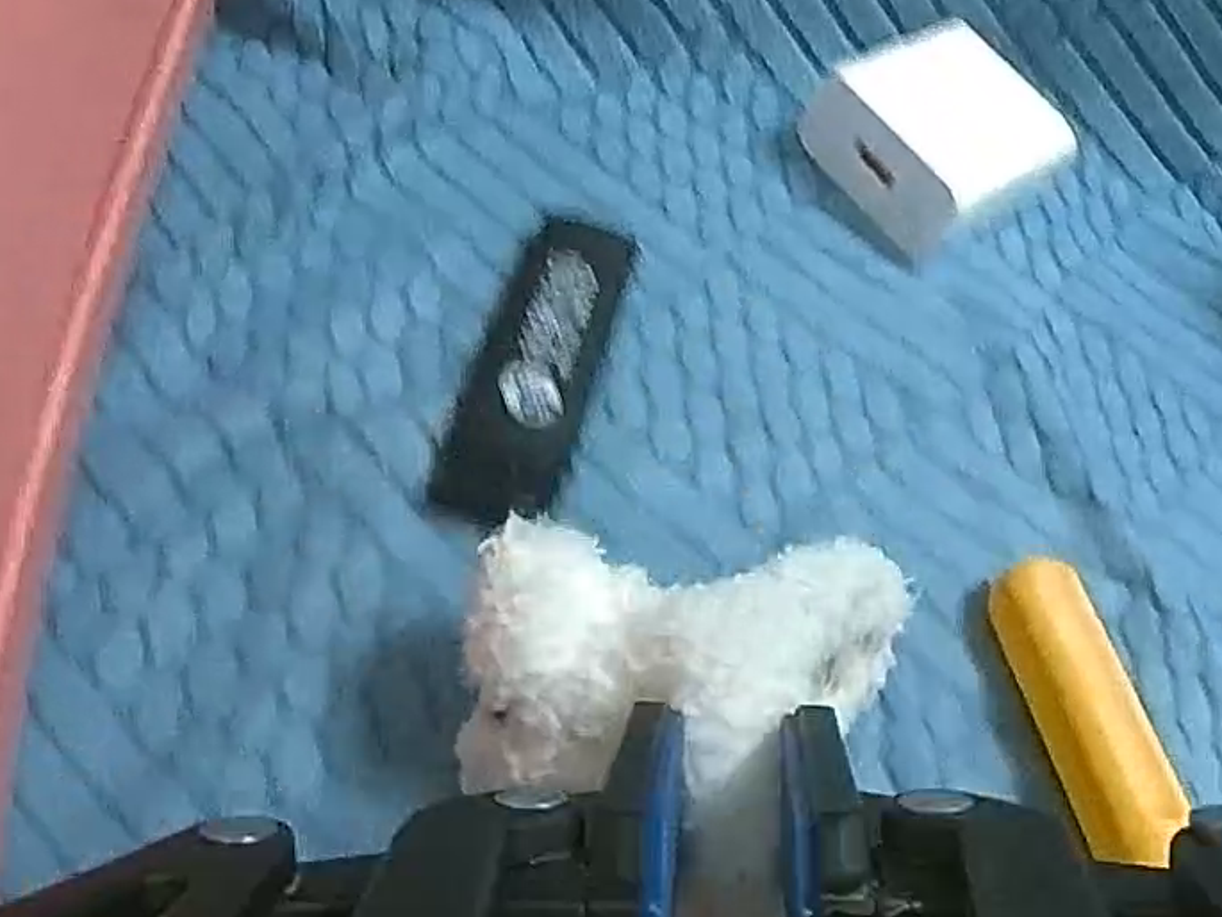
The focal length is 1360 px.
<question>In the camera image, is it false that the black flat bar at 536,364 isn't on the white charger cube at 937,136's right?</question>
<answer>No</answer>
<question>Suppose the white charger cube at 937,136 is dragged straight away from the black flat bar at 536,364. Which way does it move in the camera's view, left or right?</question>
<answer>Right</answer>
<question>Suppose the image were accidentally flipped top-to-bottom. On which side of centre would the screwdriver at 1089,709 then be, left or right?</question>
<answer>Right</answer>
